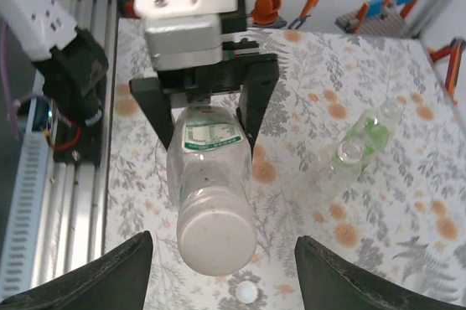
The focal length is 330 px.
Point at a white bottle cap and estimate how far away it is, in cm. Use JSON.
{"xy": [246, 291], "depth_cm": 46.3}
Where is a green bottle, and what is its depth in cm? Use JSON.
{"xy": [375, 126], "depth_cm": 48.8}
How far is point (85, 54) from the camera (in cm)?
44.2
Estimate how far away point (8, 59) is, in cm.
58.7
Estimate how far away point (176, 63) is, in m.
0.189
